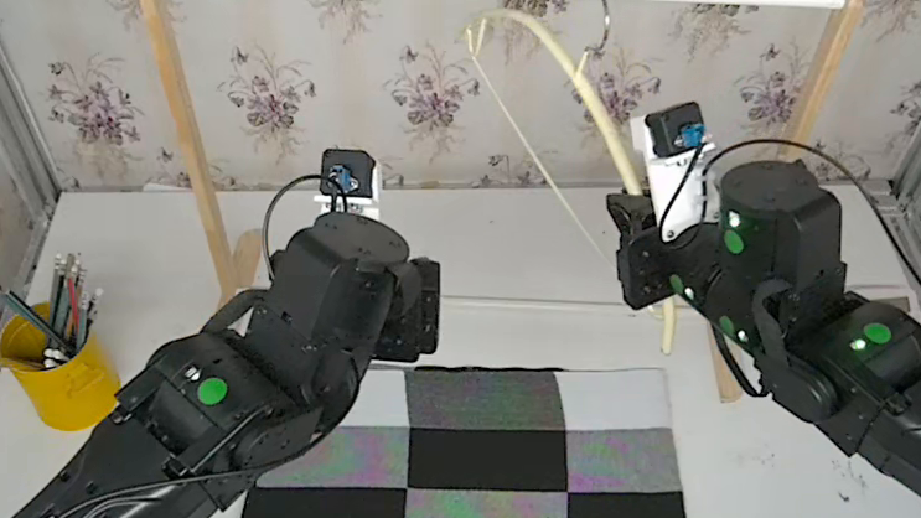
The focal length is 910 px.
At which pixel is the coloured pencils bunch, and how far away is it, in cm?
(63, 335), 96.2 cm
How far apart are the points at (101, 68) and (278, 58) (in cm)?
22.3
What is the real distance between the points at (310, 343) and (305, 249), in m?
0.05
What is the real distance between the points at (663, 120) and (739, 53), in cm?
58.7
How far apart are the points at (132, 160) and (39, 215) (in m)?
0.16
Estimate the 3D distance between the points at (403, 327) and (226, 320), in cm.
13.8
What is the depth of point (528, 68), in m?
1.14
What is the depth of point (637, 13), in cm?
109.0
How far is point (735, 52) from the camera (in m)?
1.12
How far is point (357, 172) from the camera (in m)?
0.59
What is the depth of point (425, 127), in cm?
120.6
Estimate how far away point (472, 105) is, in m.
1.18
